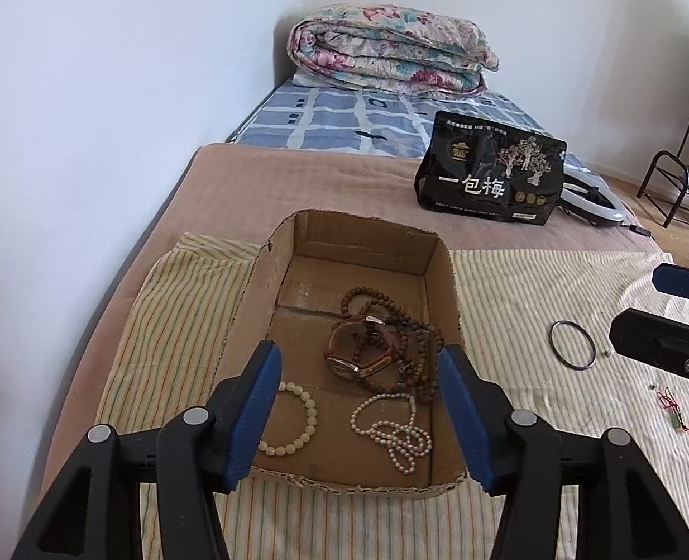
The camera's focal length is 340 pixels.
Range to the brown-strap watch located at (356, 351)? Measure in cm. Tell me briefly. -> It's roughly 30.4 cm from the lens.
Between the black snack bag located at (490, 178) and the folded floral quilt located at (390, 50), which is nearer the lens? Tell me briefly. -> The black snack bag.
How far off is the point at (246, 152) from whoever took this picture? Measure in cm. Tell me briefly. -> 57.8 cm, roughly.
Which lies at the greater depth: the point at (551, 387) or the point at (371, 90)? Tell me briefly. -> The point at (371, 90) sits farther back.
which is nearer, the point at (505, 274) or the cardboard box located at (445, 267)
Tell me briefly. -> The cardboard box located at (445, 267) is closer.
